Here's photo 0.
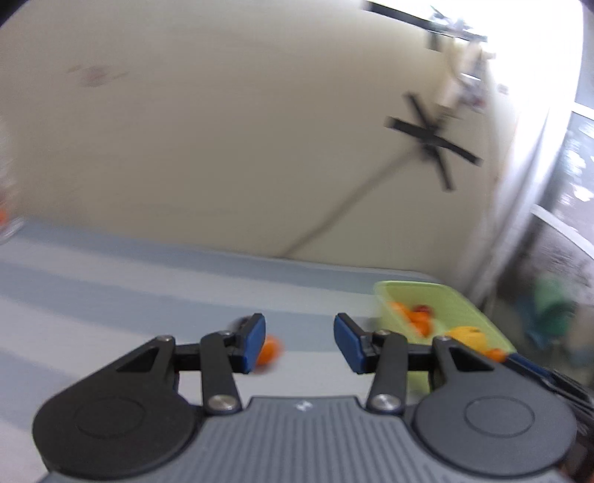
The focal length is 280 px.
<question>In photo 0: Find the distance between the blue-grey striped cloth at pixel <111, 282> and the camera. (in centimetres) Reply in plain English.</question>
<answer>Roughly 24.9 centimetres.</answer>
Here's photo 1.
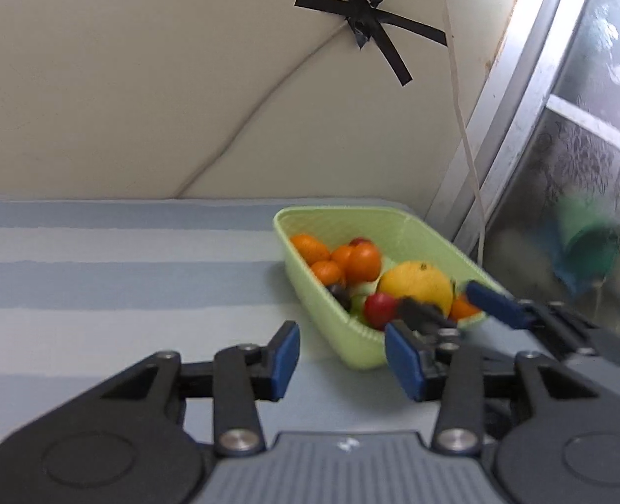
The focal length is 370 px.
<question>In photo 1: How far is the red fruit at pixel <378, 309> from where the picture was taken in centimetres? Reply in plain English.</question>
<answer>Roughly 25.7 centimetres from the viewpoint.</answer>
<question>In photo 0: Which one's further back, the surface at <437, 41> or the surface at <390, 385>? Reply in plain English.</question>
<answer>the surface at <437, 41></answer>
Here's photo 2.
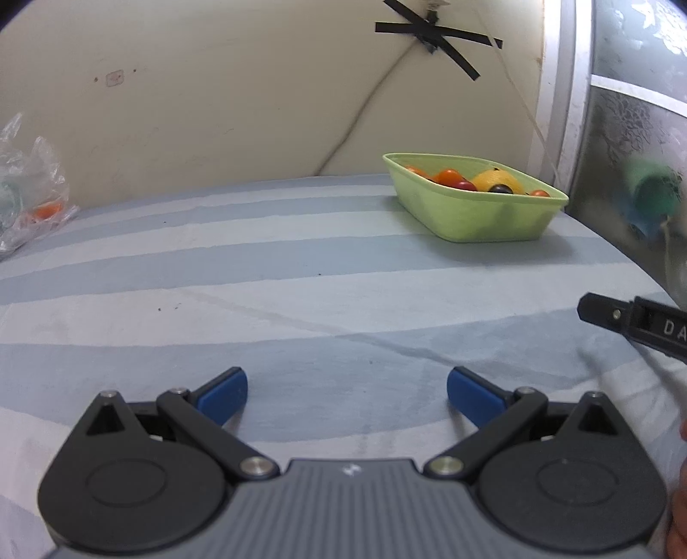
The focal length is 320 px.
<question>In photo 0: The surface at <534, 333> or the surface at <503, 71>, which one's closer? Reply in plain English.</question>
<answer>The surface at <503, 71>, it seems.</answer>
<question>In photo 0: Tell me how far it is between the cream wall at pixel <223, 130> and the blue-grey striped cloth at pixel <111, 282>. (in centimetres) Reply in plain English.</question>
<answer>~22.5 centimetres</answer>
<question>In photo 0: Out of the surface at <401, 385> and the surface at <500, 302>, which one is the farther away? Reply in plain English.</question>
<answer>Farther: the surface at <500, 302></answer>
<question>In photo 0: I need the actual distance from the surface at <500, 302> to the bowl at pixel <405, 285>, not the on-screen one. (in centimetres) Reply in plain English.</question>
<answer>Estimated: 36.4 centimetres.</answer>
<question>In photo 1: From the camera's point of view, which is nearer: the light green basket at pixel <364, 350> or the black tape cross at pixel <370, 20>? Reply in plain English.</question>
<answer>The closer one is the light green basket.</answer>
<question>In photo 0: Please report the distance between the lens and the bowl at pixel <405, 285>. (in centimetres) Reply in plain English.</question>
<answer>Approximately 35.6 centimetres.</answer>
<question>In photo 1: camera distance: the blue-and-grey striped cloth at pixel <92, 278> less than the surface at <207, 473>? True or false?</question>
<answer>False</answer>
